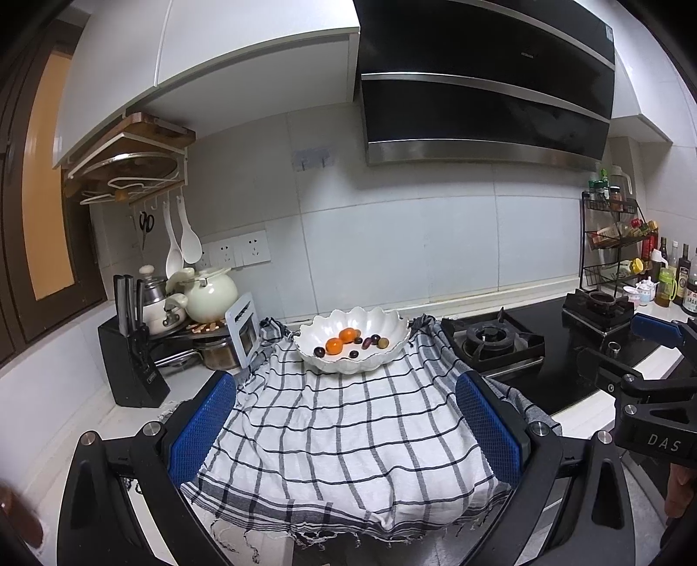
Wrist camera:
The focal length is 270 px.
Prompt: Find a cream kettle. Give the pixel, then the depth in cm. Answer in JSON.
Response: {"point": [211, 292], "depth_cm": 61.8}

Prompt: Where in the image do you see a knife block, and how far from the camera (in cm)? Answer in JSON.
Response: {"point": [130, 362], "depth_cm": 44.8}

